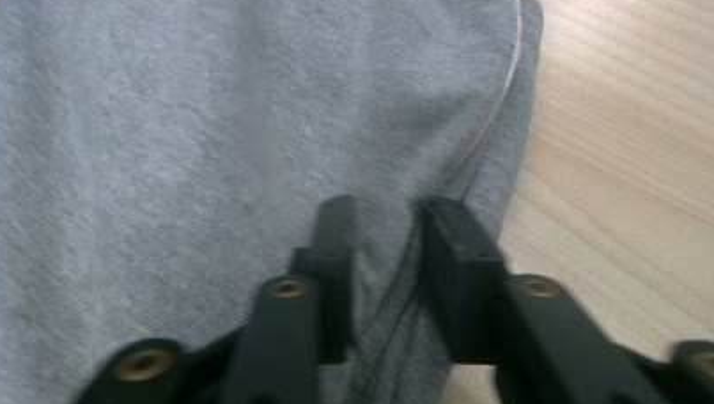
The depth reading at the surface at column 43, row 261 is 0.103 m.
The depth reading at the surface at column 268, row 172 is 0.114 m.
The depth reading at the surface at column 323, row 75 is 0.131 m.
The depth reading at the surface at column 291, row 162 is 0.116 m.
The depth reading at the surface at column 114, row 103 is 0.132 m.
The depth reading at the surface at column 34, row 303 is 0.097 m.
